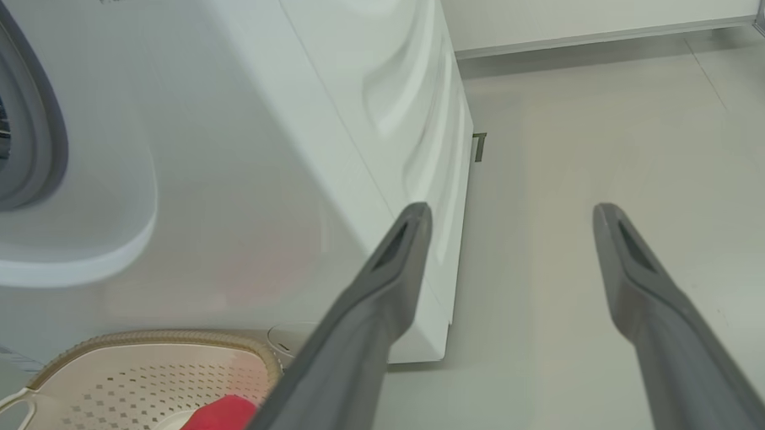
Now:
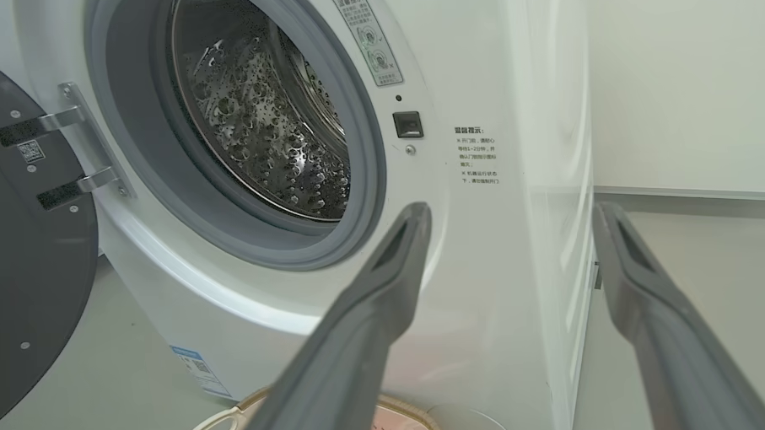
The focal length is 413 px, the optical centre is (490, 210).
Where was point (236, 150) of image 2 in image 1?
out of view
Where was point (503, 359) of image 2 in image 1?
[314, 261]
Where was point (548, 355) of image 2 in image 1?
[365, 243]
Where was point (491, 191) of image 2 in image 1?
[149, 10]
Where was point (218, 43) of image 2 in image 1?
out of view
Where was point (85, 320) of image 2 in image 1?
out of view
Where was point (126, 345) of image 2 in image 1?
out of view
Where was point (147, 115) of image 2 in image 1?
out of view
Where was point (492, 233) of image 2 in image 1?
[195, 86]
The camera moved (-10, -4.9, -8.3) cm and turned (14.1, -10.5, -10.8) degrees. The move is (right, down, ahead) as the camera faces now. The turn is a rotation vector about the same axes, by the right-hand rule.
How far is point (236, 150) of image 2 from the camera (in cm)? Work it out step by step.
Match in image 1: out of view, so can't triangulate
Depth: about 51.2 cm
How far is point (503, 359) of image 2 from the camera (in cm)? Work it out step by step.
Match in image 1: (314, 261)
Lens distortion: small
With the camera's turn undone = (314, 261) rotated by (-14.1, 10.5, 10.8) degrees = (375, 335)
Parallax in x = 375 - 503 = -128 px
Pixels from centre = 375 - 490 = -115 px
Depth = (focal length * move right - pixels from centre * move ahead) / parallax = (413 * (-10) - (-115) * (-8.3)) / (-128) = (-4130 - 954.5) / (-128) = -5084.5 / (-128) = 39.7 cm
